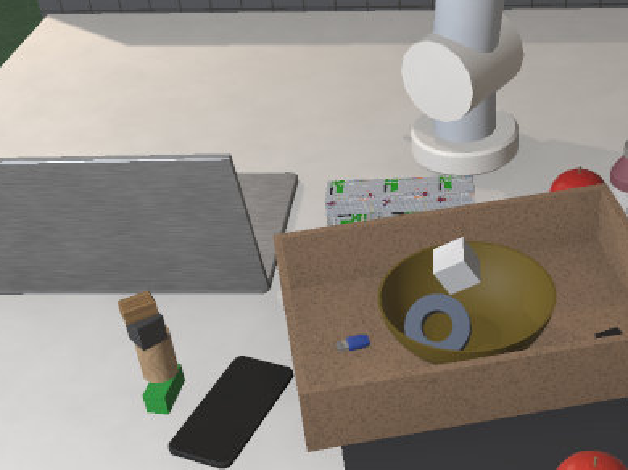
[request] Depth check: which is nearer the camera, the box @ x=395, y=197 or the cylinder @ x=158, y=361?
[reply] cylinder
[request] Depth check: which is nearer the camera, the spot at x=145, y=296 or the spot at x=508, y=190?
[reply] spot at x=145, y=296
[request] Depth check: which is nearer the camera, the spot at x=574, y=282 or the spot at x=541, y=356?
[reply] spot at x=541, y=356
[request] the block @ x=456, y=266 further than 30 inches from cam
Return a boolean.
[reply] true
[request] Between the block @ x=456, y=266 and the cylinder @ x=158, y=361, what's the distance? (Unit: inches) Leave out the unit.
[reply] 12.5
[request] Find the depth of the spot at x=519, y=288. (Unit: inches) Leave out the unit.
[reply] 44.5
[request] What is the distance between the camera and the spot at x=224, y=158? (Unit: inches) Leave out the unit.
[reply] 41.2
